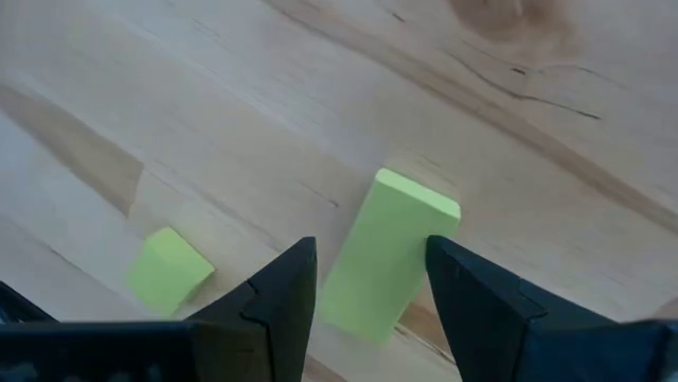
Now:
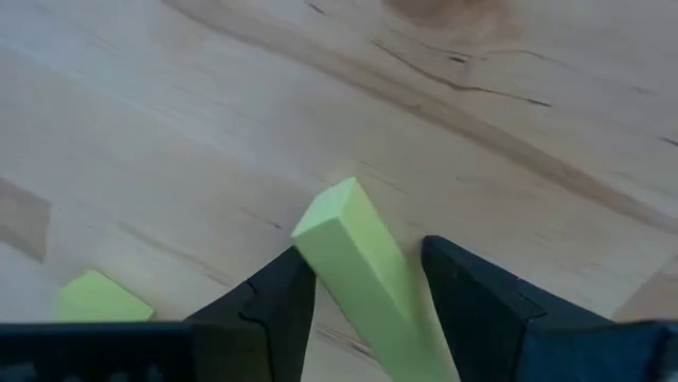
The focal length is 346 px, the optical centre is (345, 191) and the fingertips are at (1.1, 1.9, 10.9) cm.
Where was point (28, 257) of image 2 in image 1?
[117, 210]
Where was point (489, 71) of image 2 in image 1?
[547, 84]
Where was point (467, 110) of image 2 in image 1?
[522, 117]
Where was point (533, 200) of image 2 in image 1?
[574, 204]
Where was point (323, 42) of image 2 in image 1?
[400, 47]
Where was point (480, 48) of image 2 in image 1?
[540, 62]
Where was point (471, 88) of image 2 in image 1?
[528, 97]
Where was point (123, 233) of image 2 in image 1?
[199, 198]
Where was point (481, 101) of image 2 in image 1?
[536, 109]
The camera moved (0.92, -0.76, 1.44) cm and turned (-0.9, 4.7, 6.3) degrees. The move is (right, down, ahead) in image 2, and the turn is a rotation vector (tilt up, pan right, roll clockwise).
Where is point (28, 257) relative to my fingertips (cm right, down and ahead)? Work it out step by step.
Same point in image 1: (117, 210)
Lens distortion: small
Without the rotation = (117, 210) rotated by (0.9, -4.7, -6.3) degrees = (78, 234)
Parallax in x = 78 - 28 = 50 px
Pixels from centre = 78 - 345 = -267 px
Depth = (focal length * move right - pixels from centre * move ahead) / parallax = (346 * 0.92 - (-267) * 1.44) / 50 = (318.32 - (-384.48)) / 50 = 702.8 / 50 = 14.1 cm
Right of the camera ≈ -13.2 cm
Down from the camera ≈ 2.7 cm
Offset = (right, down, depth) - fingertips = (-13.2, 2.7, 14.1) - (1.1, 1.9, 10.9) = (-14.3, 0.8, 3.2) cm
Would the fingertips close on that exact spot? no
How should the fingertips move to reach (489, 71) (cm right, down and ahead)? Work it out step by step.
Same point in image 1: (547, 84)
Lens distortion: small
Without the rotation = (547, 84) rotated by (0.9, -4.7, -6.3) degrees = (499, 63)
Parallax in x = 499 - 489 = 10 px
Pixels from centre = 499 - 345 = 154 px
Depth = (focal length * move right - pixels from centre * move ahead) / parallax = (346 * 0.92 - 154 * 1.44) / 10 = (318.32 - 221.76) / 10 = 96.56 / 10 = 9.7 cm
Right of the camera = (x - centre x) * depth / focal length = (489 - 345) * 9.7 / 346 = 4.0 cm
Down from the camera = (y - centre y) * depth / focal length = (71 - 191) * 9.7 / 346 = -3.4 cm
Offset = (right, down, depth) - fingertips = (4.0, -3.4, 9.7) - (1.1, 1.9, 10.9) = (2.9, -5.3, -1.2) cm
Would the fingertips close on that exact spot? no
